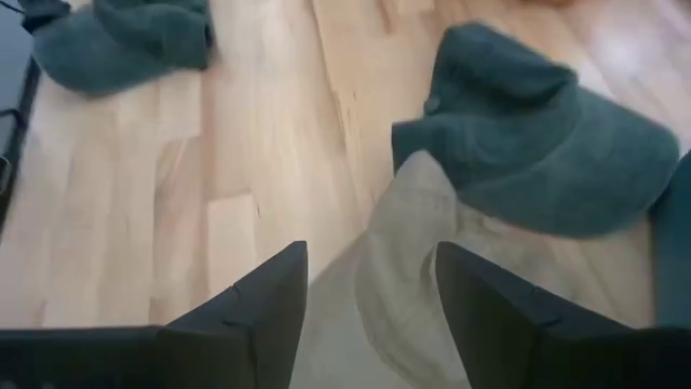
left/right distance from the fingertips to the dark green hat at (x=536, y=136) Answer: 12.9 cm to the right
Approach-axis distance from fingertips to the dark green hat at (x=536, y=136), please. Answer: ~15.7 cm
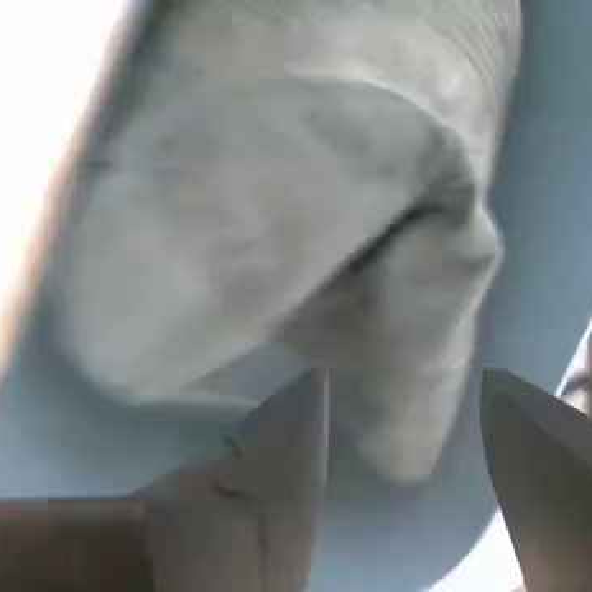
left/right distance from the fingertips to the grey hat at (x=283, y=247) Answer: 3.4 cm to the left
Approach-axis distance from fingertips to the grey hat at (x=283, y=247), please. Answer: ~6.5 cm
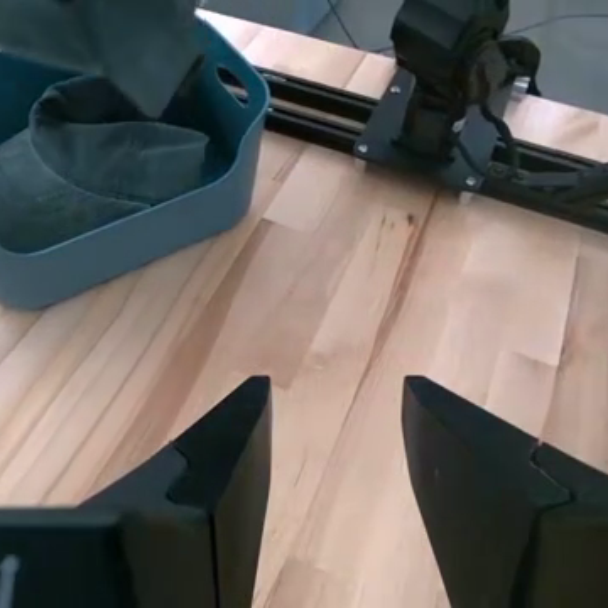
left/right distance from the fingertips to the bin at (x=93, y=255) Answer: 15.9 cm to the left
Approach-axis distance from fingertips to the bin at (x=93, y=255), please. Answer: ~30.3 cm
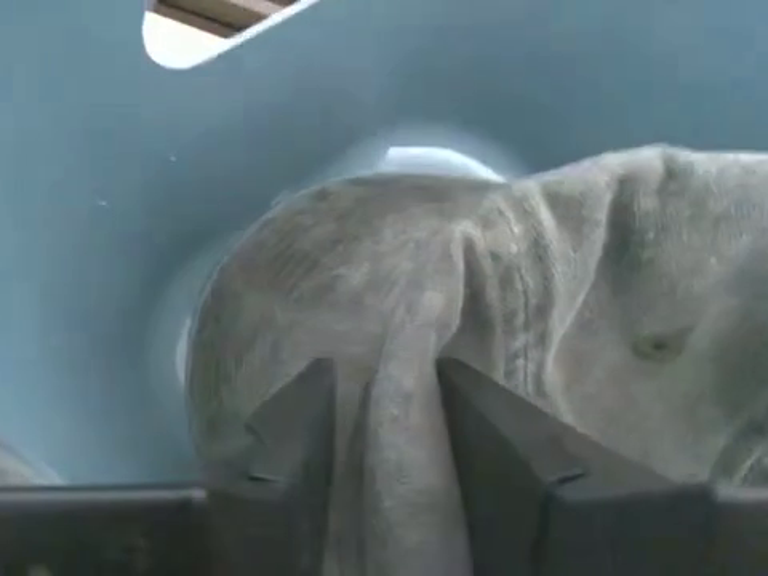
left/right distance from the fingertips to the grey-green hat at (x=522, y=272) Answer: 2.7 cm to the right
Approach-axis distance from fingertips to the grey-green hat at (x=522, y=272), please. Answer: ~0.8 cm
